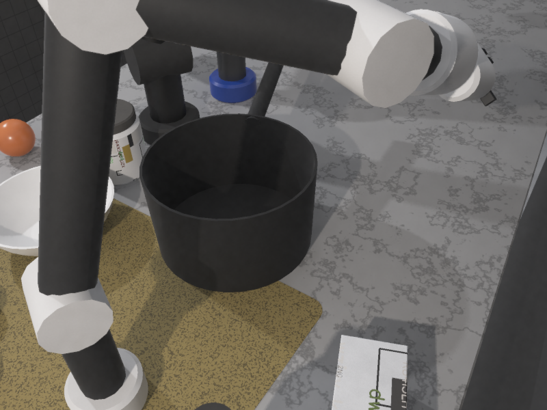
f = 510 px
Which one is more in the foreground, the spot at (519, 2) or the spot at (120, 96)? Use a full sentence.
Looking at the spot at (519, 2) and the spot at (120, 96), the camera sits closer to the spot at (120, 96).

How far back from the lens is the pot at (232, 186)? Use a full sentence.
Seen from the camera, the pot at (232, 186) lies at a depth of 712 mm.

In this photo, does the ball at (16, 137) lie less than 1000 mm from the point the shot was taken from?
yes

The spot at (99, 102) — depth? Use a full sentence.
The camera sees the spot at (99, 102) at a depth of 287 mm.

Is the spot at (57, 357) more in the foreground than the spot at (356, 353)?
no

Of the two, the spot at (178, 11) and the spot at (84, 354), which is closest to the camera? Use a full sentence.
Comparing how far the spot at (178, 11) and the spot at (84, 354) are from the camera, the nearer is the spot at (178, 11).

